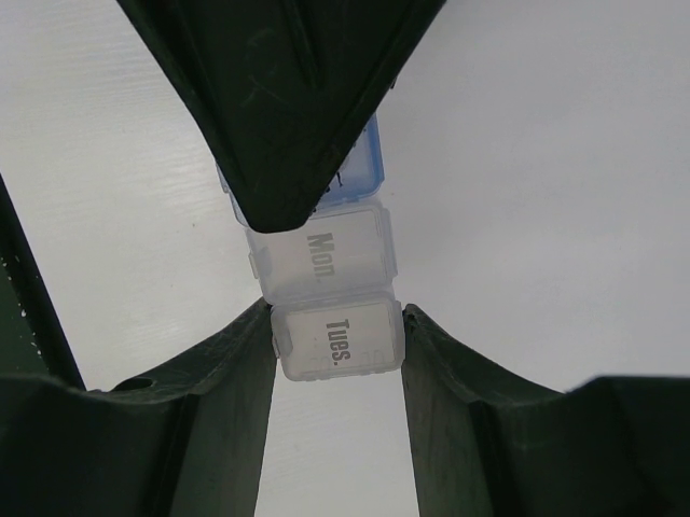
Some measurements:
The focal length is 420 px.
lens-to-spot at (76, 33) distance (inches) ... 10.3
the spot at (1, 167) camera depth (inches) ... 10.7
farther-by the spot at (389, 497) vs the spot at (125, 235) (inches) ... 3.5
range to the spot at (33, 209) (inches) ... 11.1
